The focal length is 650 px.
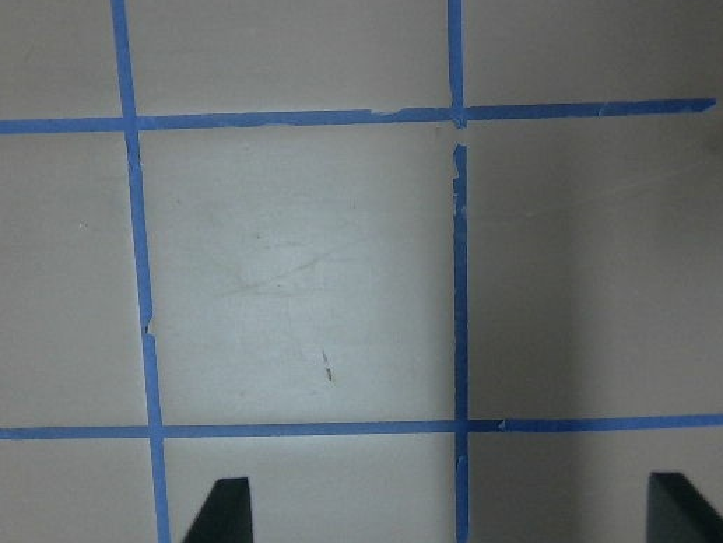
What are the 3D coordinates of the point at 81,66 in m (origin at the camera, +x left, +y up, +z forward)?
(0.198, 0.146, 0.473)

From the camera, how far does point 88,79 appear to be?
1.559ft

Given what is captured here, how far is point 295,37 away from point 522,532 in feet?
1.407

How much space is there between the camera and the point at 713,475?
517mm

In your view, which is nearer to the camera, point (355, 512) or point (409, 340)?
point (409, 340)

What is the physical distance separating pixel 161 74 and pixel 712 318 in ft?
1.468

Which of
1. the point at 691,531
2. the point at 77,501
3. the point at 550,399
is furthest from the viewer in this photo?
the point at 77,501

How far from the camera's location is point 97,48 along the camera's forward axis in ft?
1.539

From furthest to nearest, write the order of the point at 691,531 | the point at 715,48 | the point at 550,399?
1. the point at 550,399
2. the point at 715,48
3. the point at 691,531

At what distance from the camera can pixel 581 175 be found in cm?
46.8

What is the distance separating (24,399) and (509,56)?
1.501 feet

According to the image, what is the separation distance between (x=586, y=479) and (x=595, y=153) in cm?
26.3

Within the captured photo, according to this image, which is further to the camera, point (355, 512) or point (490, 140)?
point (355, 512)

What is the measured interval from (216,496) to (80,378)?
435mm

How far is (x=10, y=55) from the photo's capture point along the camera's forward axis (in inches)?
18.68

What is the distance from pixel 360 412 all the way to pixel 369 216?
157mm

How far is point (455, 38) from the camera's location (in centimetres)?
45.0

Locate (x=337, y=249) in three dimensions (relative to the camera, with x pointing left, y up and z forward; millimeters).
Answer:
(18, 16, 494)

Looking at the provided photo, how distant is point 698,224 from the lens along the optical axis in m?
0.470

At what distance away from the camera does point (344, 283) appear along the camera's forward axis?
500 mm

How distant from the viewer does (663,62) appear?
444 mm

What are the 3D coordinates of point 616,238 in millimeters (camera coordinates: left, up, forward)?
(-190, 24, 477)

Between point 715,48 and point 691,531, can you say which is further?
point 715,48
